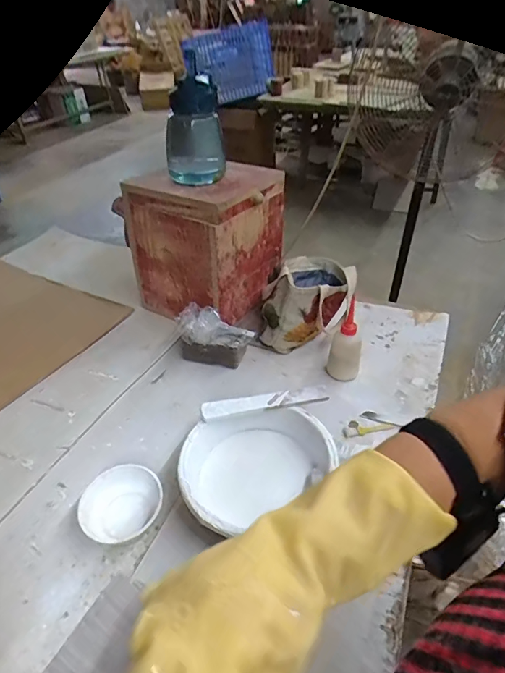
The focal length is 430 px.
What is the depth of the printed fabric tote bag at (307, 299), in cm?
94.1
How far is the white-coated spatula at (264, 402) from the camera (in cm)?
68.1
